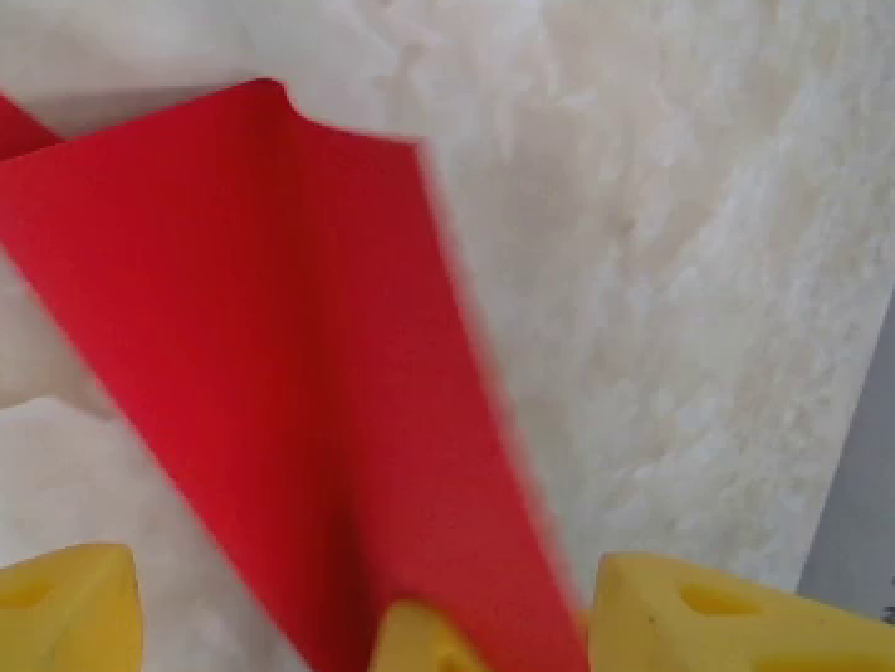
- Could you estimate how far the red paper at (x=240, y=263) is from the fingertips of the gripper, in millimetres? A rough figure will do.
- Approx. 116 mm
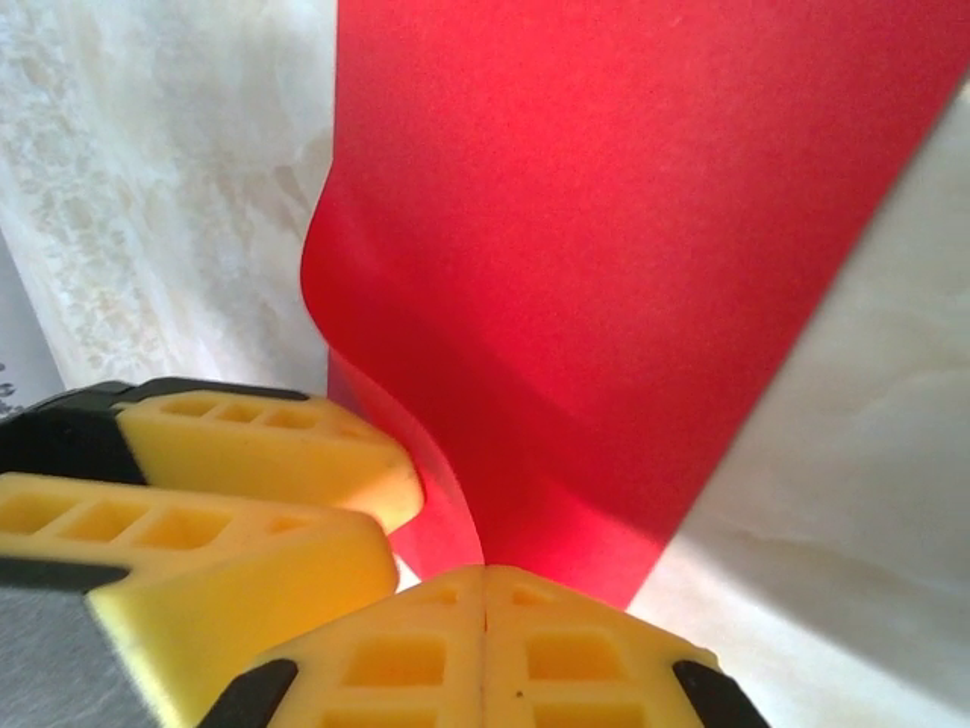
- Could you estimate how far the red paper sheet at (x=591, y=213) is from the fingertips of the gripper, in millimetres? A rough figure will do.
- Approx. 60 mm
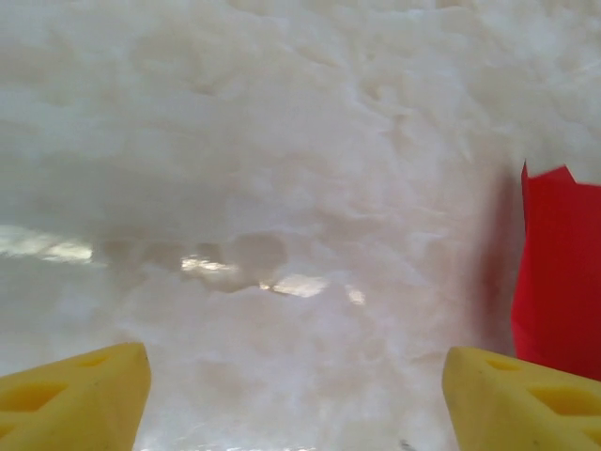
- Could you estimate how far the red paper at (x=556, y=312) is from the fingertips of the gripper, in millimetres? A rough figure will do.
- Approx. 138 mm
